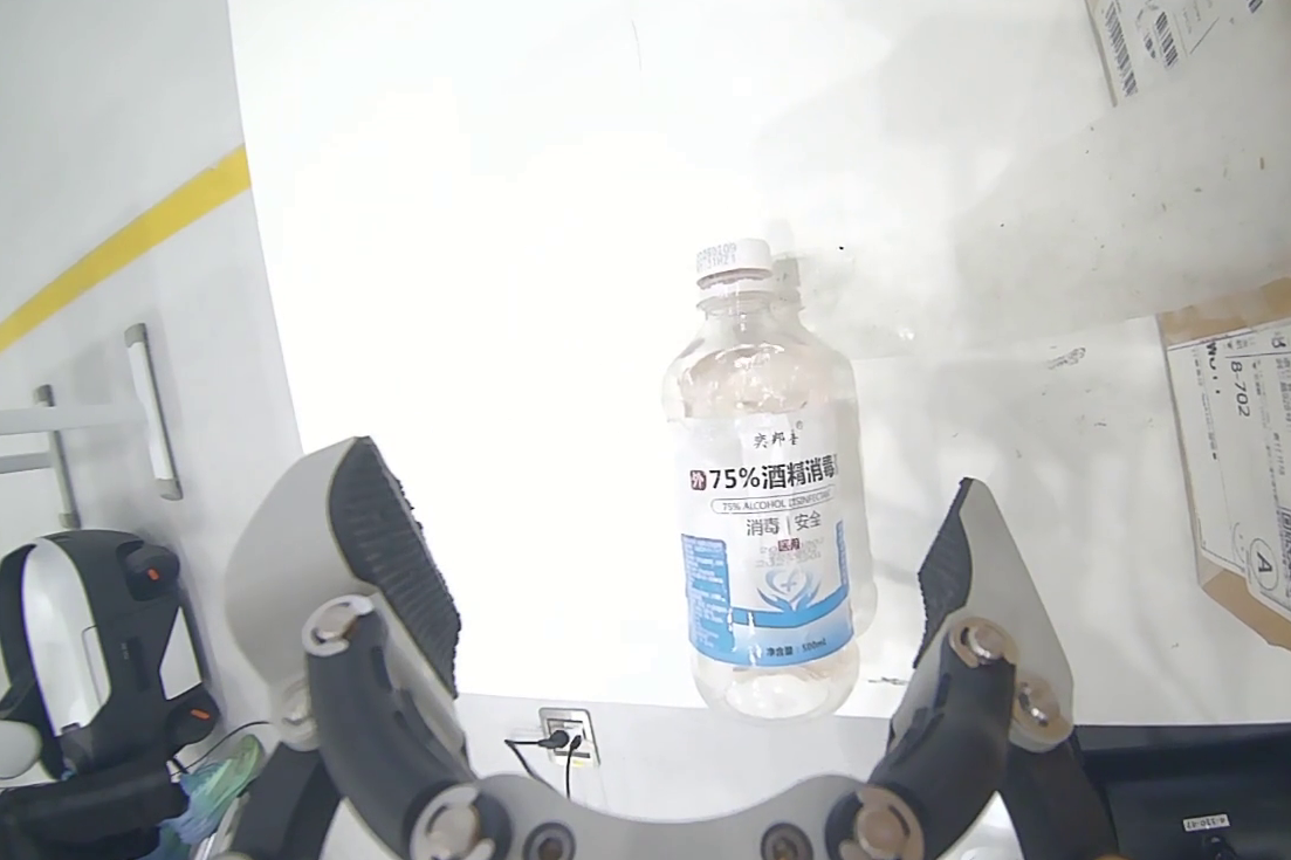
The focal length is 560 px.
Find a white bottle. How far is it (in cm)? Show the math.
Location: (781, 504)
Edges: (745, 240), (788, 719)
Span in the image = √((788 − 745)² + (719 − 240)²) = 481 px
Physical span ≈ 17.1 cm
Distance from the camera = focal length × physical span ÷ span in the image = 560 × 17.1 ÷ 481 = 19.9 cm
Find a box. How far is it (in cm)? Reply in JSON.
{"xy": [1270, 393], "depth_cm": 13.1}
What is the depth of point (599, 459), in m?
0.282
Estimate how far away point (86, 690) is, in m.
1.131
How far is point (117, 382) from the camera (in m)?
1.456
